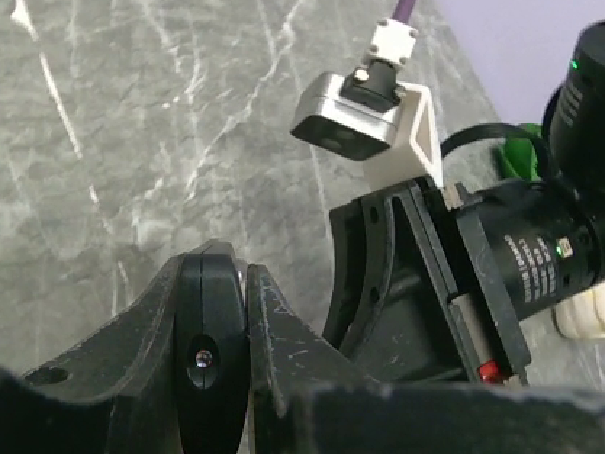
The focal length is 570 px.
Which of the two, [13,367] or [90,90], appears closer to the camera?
[13,367]

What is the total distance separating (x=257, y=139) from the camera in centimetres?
37.6

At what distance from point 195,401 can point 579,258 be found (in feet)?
0.70

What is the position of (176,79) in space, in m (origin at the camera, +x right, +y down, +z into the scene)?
(-0.078, -0.092, 0.344)

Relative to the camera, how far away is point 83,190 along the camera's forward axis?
0.27 metres

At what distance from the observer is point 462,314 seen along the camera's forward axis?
0.23 meters

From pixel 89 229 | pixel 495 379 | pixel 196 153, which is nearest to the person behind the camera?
pixel 495 379

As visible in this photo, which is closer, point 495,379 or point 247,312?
point 247,312

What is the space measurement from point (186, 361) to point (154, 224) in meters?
0.20

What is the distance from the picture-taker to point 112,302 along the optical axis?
9.97 inches

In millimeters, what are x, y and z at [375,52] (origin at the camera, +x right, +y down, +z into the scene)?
(31, -75, 246)

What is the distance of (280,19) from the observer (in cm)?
46.2

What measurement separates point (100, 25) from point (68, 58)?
0.04 m

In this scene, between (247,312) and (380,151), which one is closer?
(247,312)

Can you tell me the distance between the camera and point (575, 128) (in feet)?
0.80

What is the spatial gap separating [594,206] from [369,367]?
0.404 ft

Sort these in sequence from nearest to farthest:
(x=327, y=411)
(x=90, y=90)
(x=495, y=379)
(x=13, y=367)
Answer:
1. (x=327, y=411)
2. (x=13, y=367)
3. (x=495, y=379)
4. (x=90, y=90)

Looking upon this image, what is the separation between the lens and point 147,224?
285mm

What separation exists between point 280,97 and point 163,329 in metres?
0.34

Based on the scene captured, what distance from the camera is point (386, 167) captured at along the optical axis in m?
0.27

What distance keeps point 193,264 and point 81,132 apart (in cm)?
20.0

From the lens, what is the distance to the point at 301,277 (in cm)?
35.1

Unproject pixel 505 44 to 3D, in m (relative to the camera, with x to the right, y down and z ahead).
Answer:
(0.261, -0.237, 0.753)
